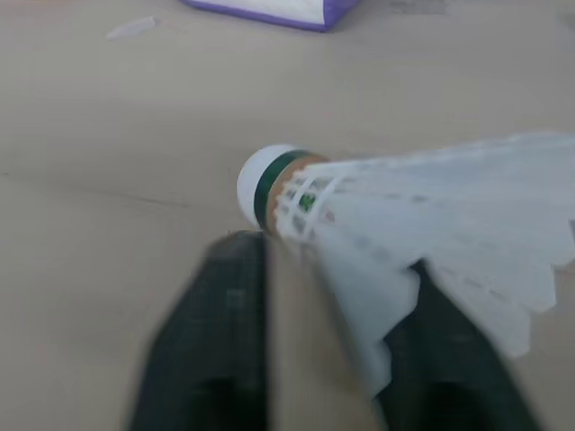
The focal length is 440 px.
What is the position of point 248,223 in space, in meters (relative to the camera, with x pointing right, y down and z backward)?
(-0.011, 0.002, -0.125)

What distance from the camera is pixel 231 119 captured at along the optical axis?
0.521 ft

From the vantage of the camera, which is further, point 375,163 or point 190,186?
point 190,186

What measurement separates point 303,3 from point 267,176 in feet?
0.37

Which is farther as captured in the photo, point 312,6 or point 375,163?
point 312,6

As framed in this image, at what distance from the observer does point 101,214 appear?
0.435ft

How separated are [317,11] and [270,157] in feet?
0.35

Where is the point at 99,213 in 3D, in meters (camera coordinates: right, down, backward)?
(-0.058, 0.000, -0.133)

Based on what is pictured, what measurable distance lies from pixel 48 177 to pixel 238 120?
69 millimetres

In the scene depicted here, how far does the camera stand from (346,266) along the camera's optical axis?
0.08 metres

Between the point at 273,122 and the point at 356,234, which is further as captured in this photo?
the point at 273,122

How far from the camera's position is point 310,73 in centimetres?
17.5

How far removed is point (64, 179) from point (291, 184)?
8.6 cm

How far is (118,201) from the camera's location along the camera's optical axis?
5.36 inches

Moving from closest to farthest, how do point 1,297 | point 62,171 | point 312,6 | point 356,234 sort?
1. point 356,234
2. point 1,297
3. point 62,171
4. point 312,6

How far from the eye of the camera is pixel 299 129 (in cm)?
15.2

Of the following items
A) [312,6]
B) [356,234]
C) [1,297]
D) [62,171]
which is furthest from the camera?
[312,6]

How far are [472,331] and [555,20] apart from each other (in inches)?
6.99

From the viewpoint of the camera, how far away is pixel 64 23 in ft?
0.74

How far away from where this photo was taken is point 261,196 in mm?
114

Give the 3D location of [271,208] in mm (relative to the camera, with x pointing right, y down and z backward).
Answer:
(-4, -2, -110)

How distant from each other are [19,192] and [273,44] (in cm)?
11.9

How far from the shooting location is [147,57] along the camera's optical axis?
0.20 meters
